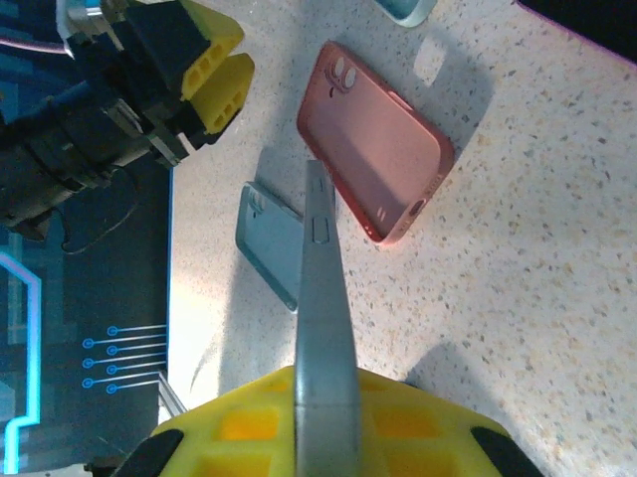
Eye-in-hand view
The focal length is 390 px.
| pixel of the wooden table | No wooden table in this image. |
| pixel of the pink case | [373, 164] |
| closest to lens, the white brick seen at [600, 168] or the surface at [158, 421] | Not in this picture. |
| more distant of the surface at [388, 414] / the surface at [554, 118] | surface at [554, 118] |
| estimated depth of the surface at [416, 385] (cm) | 22 |
